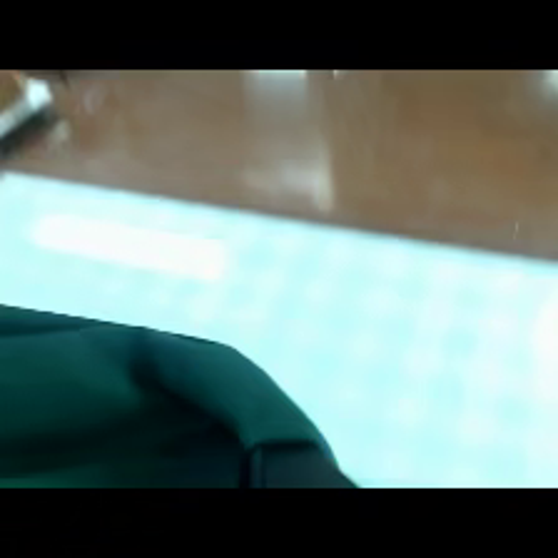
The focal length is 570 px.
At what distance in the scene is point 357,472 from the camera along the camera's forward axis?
0.66 meters

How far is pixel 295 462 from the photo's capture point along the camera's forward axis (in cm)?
14.4
